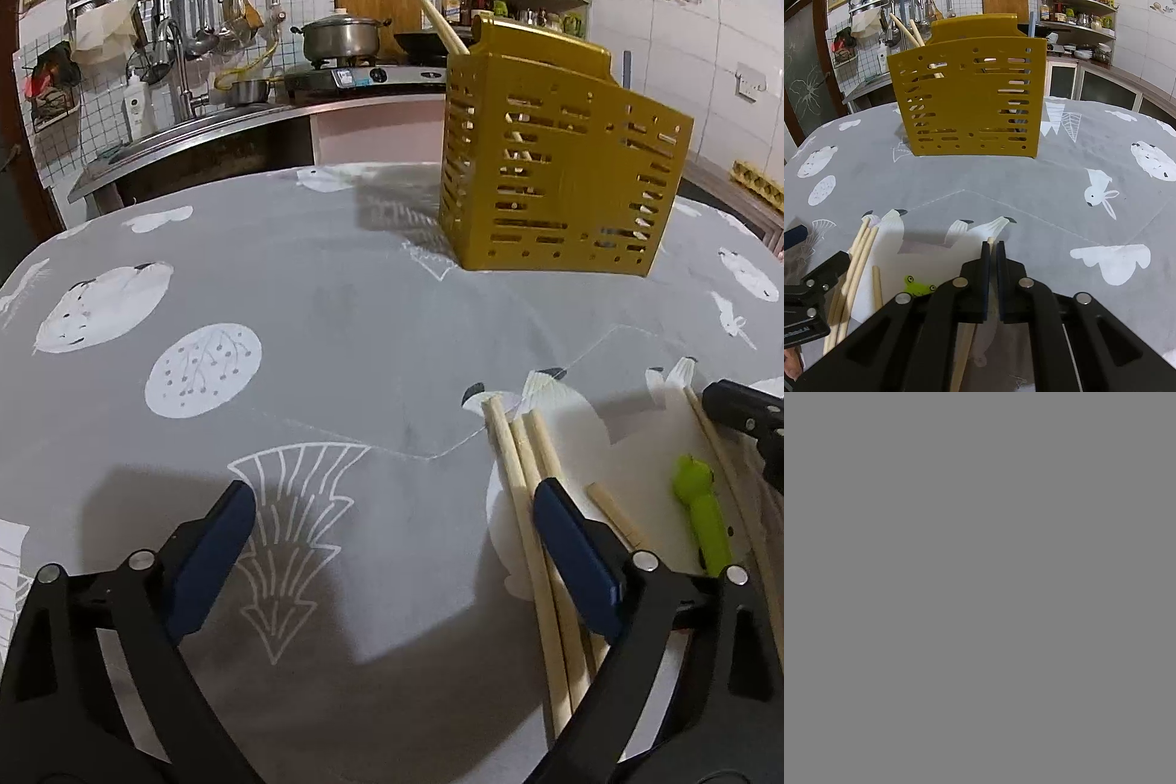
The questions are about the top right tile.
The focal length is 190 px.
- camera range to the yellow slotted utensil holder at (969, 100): 0.16 metres.
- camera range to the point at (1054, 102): 0.29 metres.
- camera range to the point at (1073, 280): 0.11 metres.
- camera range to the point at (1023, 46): 0.12 metres.
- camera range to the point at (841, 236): 0.15 metres.
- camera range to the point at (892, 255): 0.14 metres.
